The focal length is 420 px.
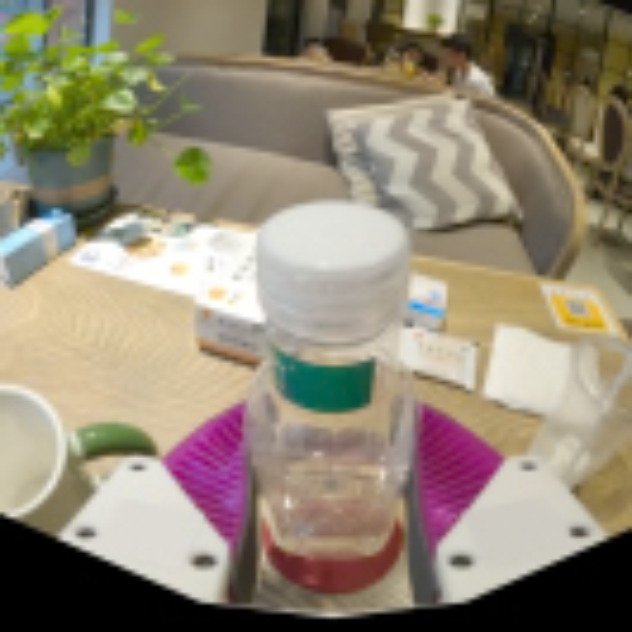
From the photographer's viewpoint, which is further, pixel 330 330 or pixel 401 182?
pixel 401 182

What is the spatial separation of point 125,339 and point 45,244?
0.606 feet

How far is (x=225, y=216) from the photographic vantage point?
100.3cm

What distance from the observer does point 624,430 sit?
0.202 meters

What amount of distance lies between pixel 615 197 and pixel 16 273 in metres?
2.887

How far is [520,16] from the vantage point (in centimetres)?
403.8

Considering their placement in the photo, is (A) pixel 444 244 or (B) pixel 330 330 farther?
(A) pixel 444 244

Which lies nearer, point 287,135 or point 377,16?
point 287,135

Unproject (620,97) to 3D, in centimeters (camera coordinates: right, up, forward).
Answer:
(263.4, 174.0, 246.4)

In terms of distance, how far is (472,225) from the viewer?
1065 mm

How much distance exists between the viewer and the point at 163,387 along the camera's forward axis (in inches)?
12.73

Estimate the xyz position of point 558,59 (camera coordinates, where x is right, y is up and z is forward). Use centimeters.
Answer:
(339.3, 340.3, 420.1)

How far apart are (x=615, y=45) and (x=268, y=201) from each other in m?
6.065

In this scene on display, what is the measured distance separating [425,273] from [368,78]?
3.414ft

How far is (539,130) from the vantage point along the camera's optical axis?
3.451 feet

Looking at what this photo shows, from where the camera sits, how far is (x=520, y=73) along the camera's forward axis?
4.504m

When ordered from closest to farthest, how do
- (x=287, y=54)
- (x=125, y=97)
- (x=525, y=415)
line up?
1. (x=525, y=415)
2. (x=125, y=97)
3. (x=287, y=54)

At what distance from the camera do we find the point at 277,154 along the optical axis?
134.0cm

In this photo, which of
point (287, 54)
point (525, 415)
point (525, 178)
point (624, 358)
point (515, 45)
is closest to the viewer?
point (624, 358)

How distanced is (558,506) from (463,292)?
0.423 m

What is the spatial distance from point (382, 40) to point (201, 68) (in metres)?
3.344

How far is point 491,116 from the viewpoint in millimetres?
1133

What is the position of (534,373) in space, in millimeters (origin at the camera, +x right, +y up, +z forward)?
(214, -65, 371)
